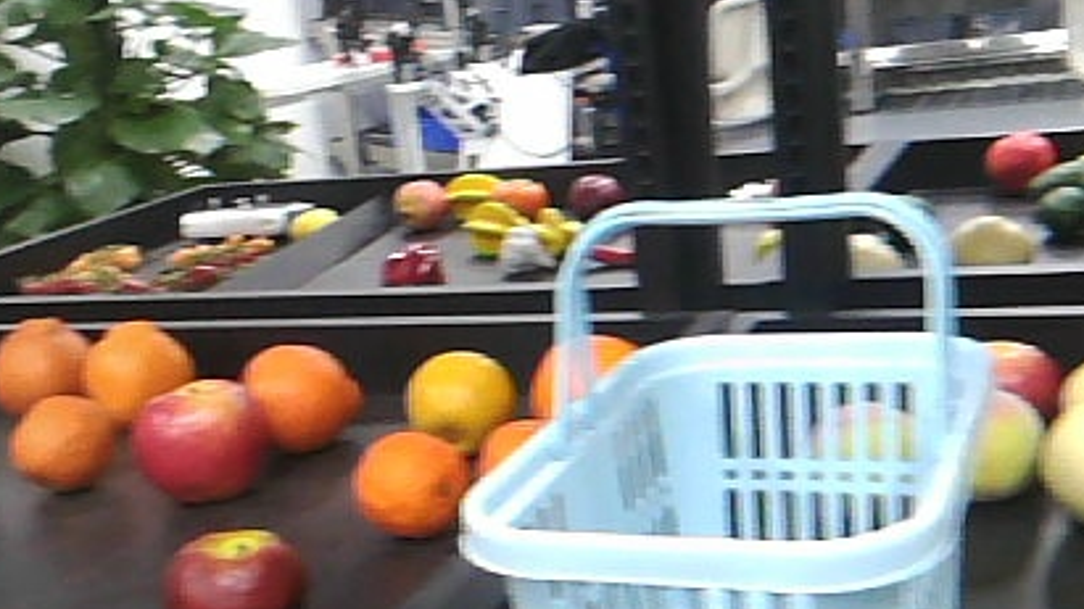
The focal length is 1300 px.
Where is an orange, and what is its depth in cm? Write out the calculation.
Position in the image: (412, 475)
Edge pixels: (391, 530), (427, 437)
Span in pixels = sqrt((427 - 391)^2 + (530 - 437)^2) = 100 px
Actual span ≈ 6.7 cm
Depth = focal length * actual span / span in pixels = 1300 * 6.7 / 100 = 87.1 cm
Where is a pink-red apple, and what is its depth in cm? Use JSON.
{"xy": [236, 581], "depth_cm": 70.3}
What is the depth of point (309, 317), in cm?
136.0
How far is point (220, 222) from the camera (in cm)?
200.2
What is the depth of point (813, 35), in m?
1.022
